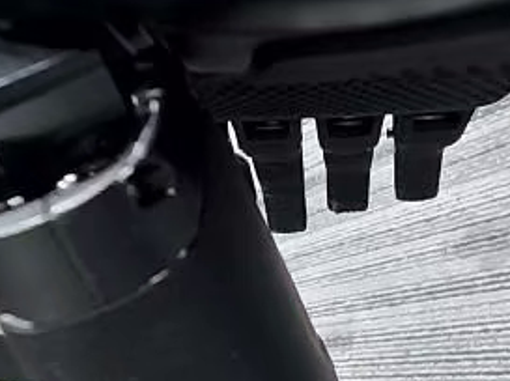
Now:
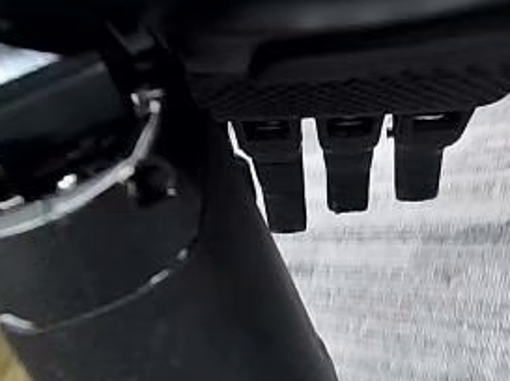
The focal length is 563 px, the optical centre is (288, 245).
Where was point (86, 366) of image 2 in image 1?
on the gripper
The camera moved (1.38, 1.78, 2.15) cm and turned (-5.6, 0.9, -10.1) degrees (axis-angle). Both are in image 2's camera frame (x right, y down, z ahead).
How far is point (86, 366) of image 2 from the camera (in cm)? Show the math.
Same point in image 1: it moves with the camera, so can't triangulate
Estimated depth ≈ 6.3 cm
